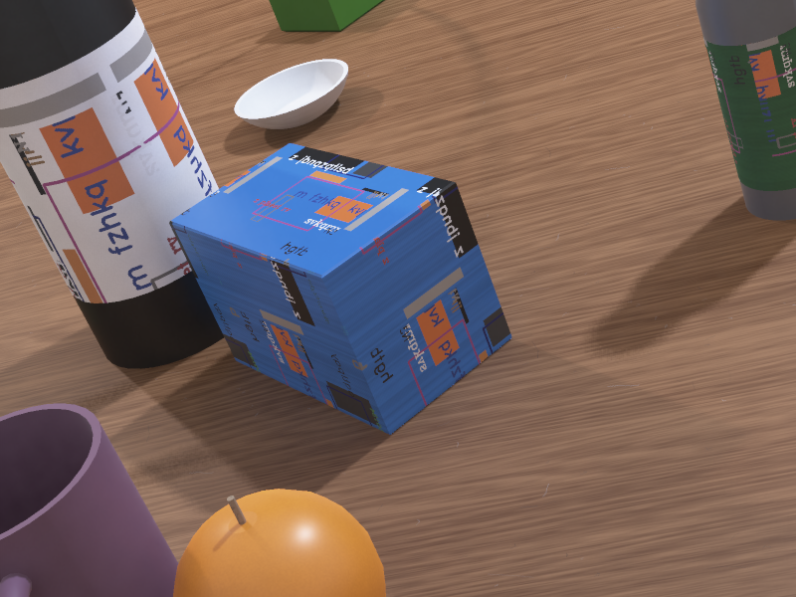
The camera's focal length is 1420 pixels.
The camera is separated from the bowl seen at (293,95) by 93.2 centimeters.
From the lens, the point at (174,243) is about 66.8 centimeters away.
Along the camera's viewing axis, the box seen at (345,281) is 54.7 centimeters out.
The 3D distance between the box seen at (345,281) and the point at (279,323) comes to 6.5 centimeters.
